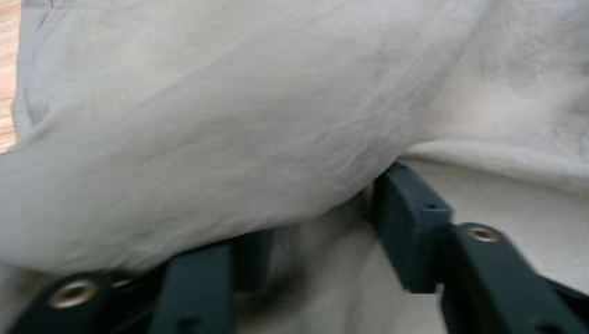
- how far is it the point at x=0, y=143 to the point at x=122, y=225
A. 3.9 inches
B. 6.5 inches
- A. 3.9 inches
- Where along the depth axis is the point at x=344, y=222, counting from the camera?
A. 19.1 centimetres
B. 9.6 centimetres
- B. 9.6 centimetres
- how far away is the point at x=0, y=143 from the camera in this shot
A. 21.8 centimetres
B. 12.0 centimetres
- B. 12.0 centimetres
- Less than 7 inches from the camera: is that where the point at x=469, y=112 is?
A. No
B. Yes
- B. Yes
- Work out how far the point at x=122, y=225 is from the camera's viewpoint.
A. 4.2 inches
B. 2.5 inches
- B. 2.5 inches
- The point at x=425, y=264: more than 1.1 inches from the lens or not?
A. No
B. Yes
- B. Yes
